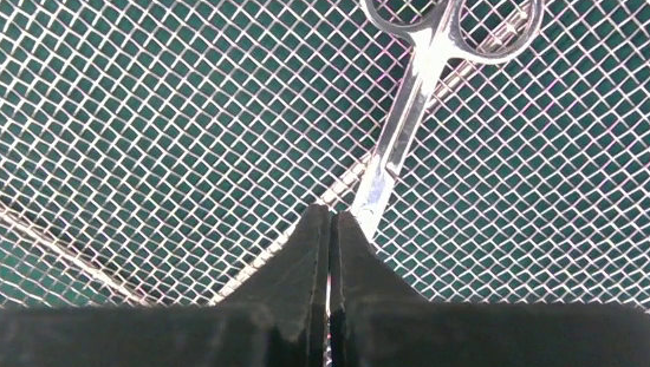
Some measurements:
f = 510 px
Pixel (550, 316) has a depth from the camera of 34 mm.
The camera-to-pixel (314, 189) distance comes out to 180 mm.
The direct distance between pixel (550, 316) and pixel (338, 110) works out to 135 mm.
